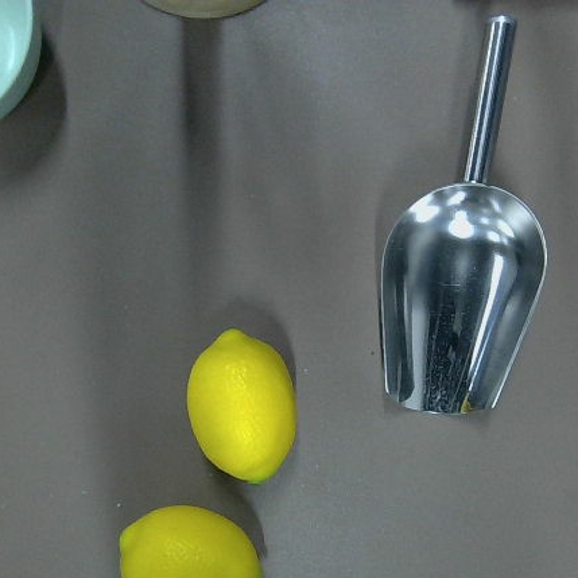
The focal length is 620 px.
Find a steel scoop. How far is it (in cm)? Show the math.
Pixel: (464, 310)
Endpoints: (419, 199), (546, 244)
Apparent size = √((546 − 419)² + (244 − 199)²) = 135 px
Actual size ≈ 7.9 cm
Depth = focal length × actual size / apparent size = 620 × 7.9 / 135 = 36.3 cm
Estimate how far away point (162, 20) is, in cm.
40.6
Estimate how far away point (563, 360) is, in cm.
41.1
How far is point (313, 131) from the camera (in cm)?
40.7
